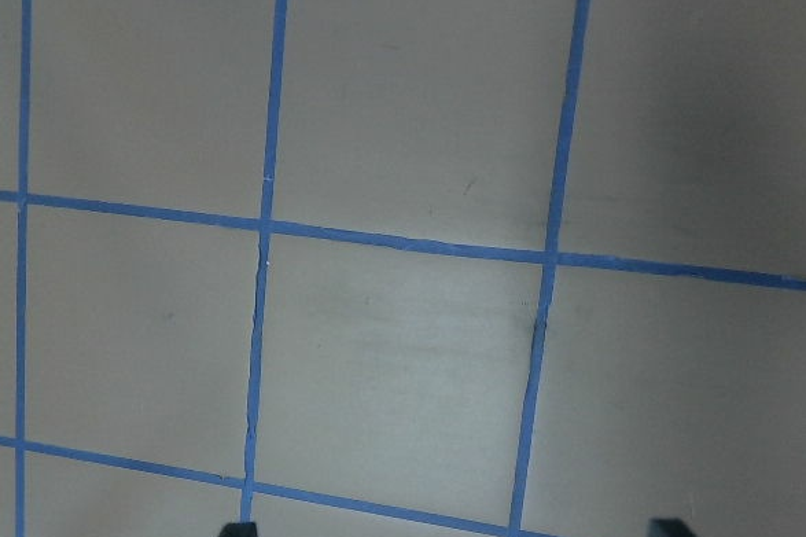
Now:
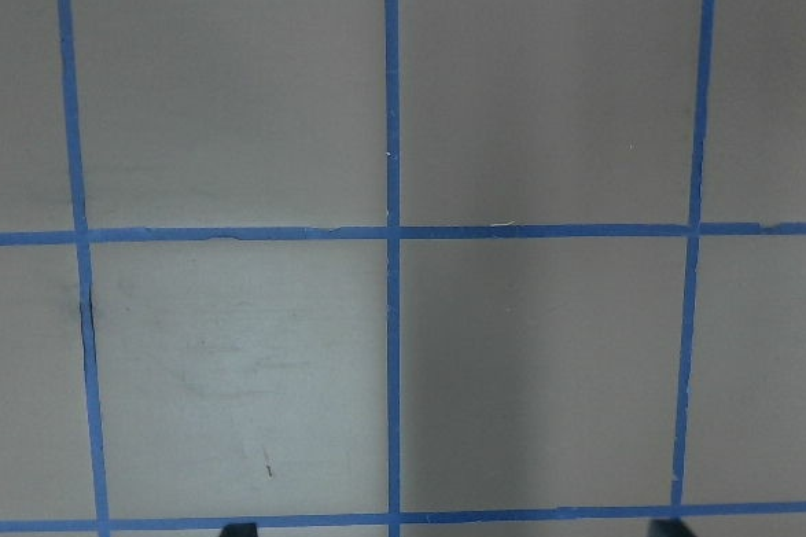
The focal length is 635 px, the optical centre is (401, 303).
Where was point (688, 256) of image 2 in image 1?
out of view
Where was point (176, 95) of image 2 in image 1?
[672, 131]
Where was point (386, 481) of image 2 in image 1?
out of view
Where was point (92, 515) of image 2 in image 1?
[505, 522]
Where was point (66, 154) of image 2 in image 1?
[551, 179]
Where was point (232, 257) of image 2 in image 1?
[696, 296]
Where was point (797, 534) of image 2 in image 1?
out of view
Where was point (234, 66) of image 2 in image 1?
[738, 107]
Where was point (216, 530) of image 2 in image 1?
out of view
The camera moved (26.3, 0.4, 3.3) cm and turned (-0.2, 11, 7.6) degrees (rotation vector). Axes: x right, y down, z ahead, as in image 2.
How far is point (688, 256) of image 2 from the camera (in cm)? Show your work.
In image 1: out of view, so can't triangulate
Estimated depth ≈ 51.3 cm
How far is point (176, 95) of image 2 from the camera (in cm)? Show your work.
In image 1: (672, 131)
Lens distortion: small
Without the rotation = (672, 131) rotated by (0.2, -11, -7.6) degrees = (515, 114)
Parallax in x = 515 - 176 = 339 px
Pixels from centre = 515 - 401 = 114 px
Depth = (focal length × move right - pixels from centre × move ahead) / parallax = (635 × 26.3 - 114 × 3.3) / 339 = (16700.5 - 376.2) / 339 = 16324.3 / 339 = 48.2 cm
